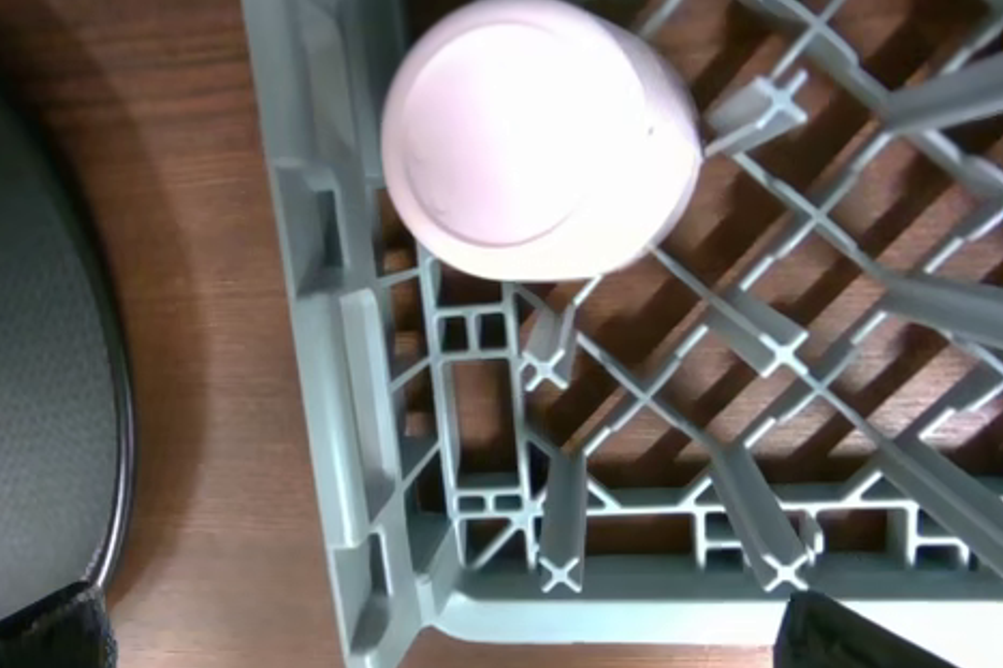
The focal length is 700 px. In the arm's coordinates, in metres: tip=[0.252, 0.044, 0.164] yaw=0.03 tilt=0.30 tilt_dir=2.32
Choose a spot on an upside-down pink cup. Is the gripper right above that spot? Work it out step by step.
Upside-down pink cup: pixel (538, 134)
Going straight down, the gripper lands at: (533, 374)
Gap right in the image: about 0.006 m
Gap up in the image: about 0.072 m
Image right, in the arm's axes = (cos(yaw), sin(yaw)) = (cos(0.03), sin(0.03)) = (1.000, 0.030)
Image up, in the arm's axes = (-sin(yaw), cos(yaw)) = (-0.030, 1.000)
Move = gap right * image right + gap up * image up = 0.006 * (1.000, 0.030) + 0.072 * (-0.030, 1.000) = (0.004, 0.072) m
New position = tip + move = (0.252, 0.044) + (0.004, 0.072) = (0.256, 0.116) m
Distance to move = sqrt(0.004^2 + 0.072^2) = 0.072 m
Lined up (within 0.02 m)? 0.072 >= 0.02, so no
